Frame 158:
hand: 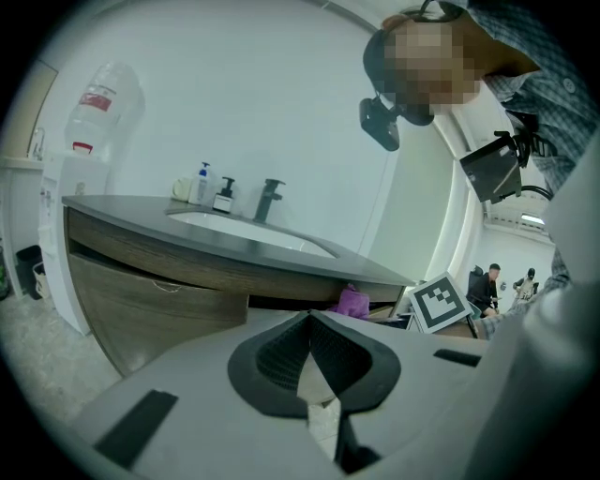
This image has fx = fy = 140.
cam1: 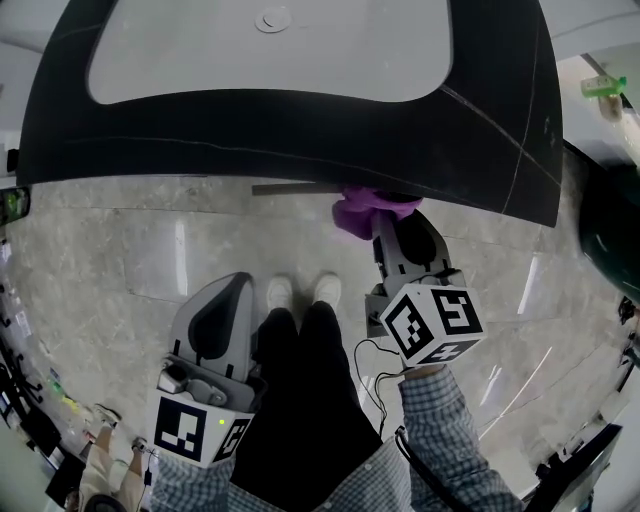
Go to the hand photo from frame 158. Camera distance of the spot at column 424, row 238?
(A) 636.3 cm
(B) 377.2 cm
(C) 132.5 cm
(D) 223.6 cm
C
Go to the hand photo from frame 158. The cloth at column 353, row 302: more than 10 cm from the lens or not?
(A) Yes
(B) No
A
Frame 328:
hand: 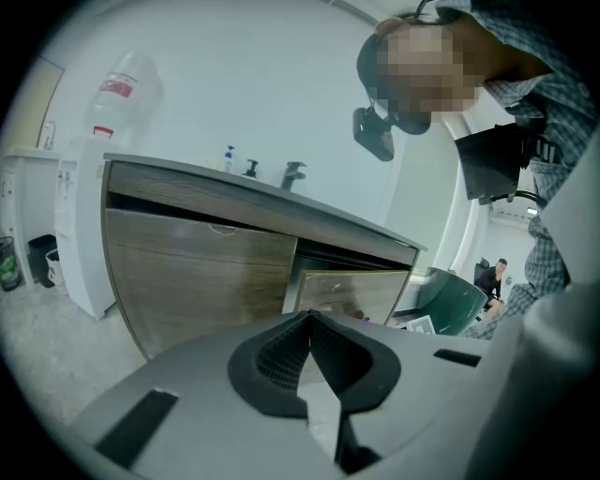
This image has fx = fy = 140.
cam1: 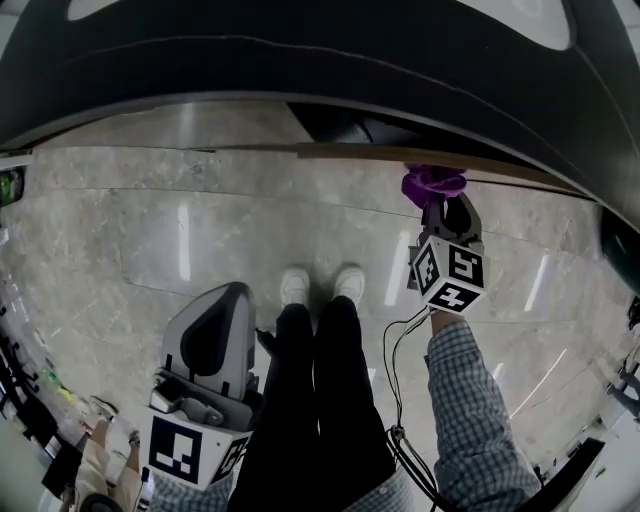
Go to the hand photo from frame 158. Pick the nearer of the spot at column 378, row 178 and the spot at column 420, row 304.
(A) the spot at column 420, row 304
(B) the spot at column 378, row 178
A
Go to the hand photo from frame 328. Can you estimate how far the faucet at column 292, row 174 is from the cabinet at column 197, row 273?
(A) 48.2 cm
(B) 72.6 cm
A
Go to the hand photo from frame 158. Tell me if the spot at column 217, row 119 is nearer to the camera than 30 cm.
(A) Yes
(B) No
B
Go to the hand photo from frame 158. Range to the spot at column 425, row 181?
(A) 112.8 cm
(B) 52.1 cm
A
